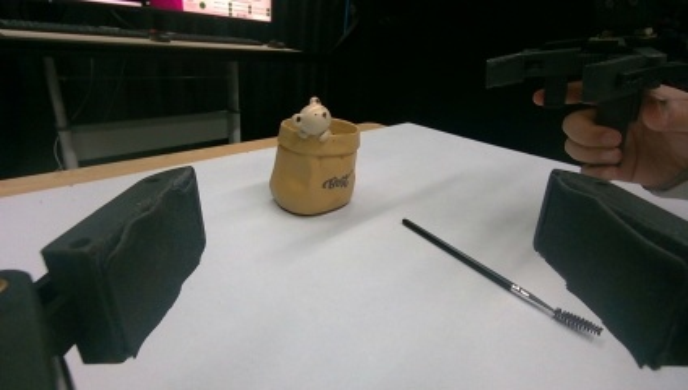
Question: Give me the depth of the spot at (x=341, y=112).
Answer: 1.65 m.

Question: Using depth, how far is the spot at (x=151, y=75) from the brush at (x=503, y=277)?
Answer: 1.98 m.

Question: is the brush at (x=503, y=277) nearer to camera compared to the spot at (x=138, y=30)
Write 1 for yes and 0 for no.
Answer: 1

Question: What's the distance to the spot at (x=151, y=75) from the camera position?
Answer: 1.77 m.

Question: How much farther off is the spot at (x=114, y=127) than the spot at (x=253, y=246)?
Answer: 1.27 m.

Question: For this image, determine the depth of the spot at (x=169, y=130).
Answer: 1.72 m.

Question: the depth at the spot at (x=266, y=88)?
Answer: 2.48 m.

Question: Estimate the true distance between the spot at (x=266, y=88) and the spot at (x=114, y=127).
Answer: 1.14 m.

